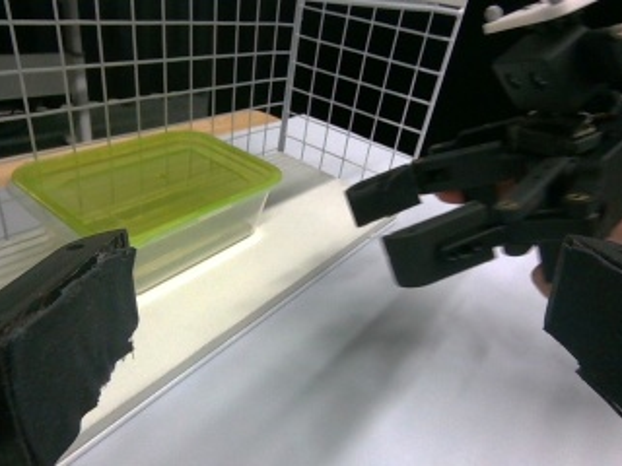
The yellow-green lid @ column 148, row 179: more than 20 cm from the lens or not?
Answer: Yes.
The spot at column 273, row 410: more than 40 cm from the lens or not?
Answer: No.
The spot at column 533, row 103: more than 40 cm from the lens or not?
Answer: No.
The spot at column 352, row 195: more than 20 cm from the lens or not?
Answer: Yes.
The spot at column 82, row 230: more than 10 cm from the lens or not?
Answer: Yes.
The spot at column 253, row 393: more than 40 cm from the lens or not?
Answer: No.
